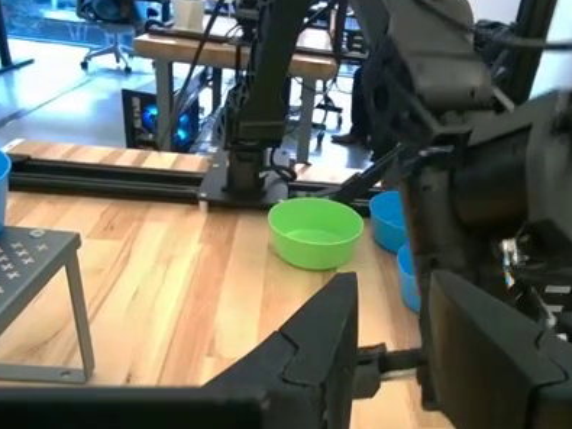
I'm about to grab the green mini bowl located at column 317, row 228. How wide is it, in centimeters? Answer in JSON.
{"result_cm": 11}
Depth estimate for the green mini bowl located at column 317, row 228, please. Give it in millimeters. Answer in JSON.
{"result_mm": 631}
